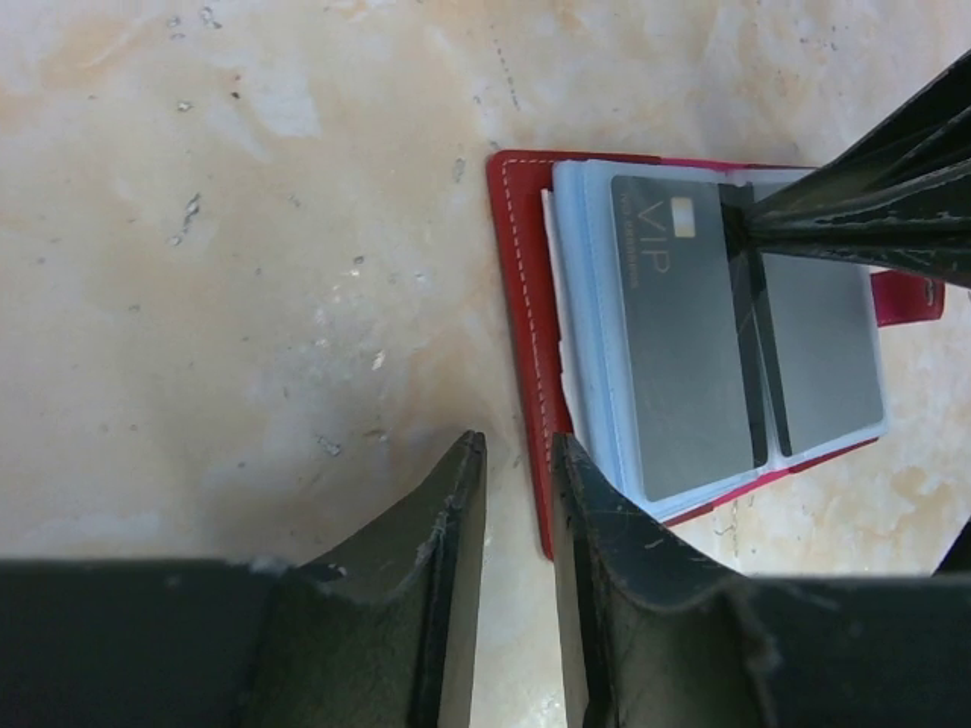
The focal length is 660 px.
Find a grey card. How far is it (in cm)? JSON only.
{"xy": [695, 423], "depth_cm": 18.2}
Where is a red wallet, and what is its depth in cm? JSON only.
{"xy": [909, 294], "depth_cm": 23.5}
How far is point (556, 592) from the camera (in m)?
0.155
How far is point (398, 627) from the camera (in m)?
0.067
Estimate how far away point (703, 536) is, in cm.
19.7
